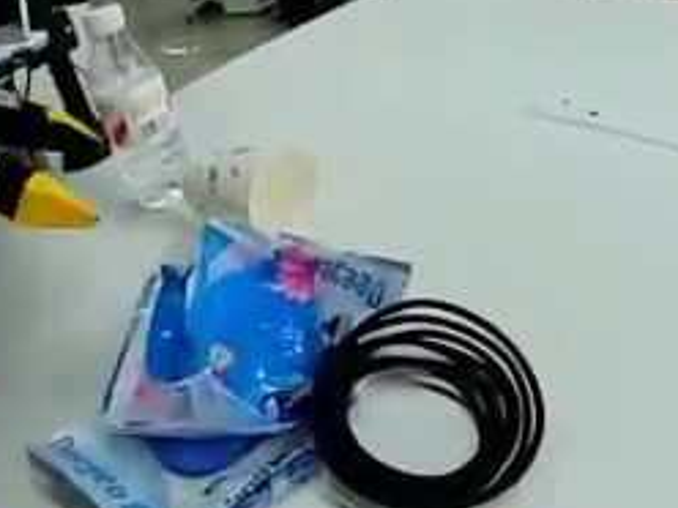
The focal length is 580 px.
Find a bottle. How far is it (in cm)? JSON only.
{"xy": [127, 86], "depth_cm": 42.6}
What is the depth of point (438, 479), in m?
0.227
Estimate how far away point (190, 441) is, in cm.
27.9
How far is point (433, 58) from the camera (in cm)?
64.5
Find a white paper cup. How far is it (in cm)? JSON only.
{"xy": [261, 187], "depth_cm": 38.8}
